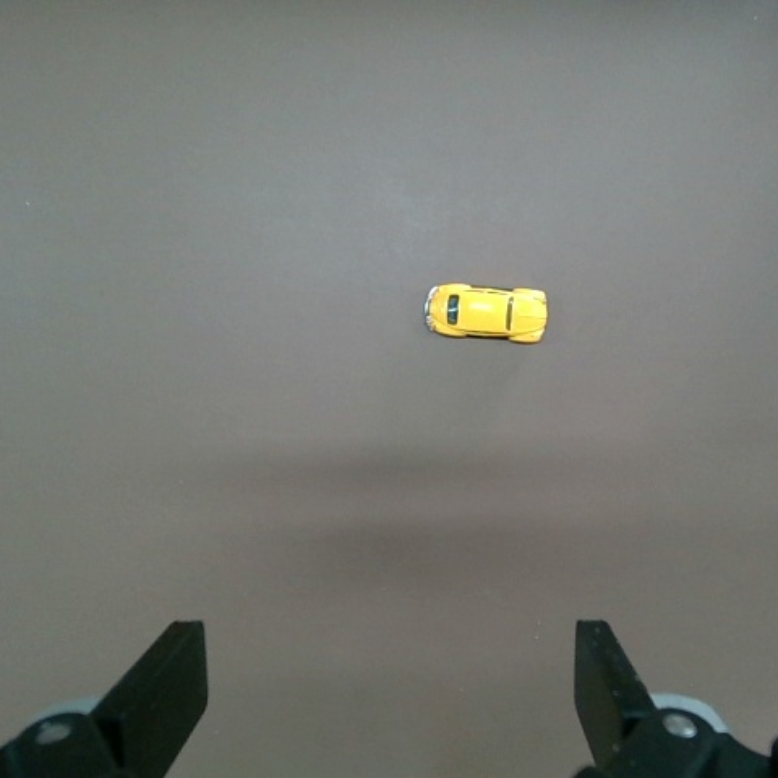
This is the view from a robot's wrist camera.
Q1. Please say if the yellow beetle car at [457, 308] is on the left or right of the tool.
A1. Right

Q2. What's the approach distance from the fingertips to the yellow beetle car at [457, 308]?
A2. 39.7 centimetres

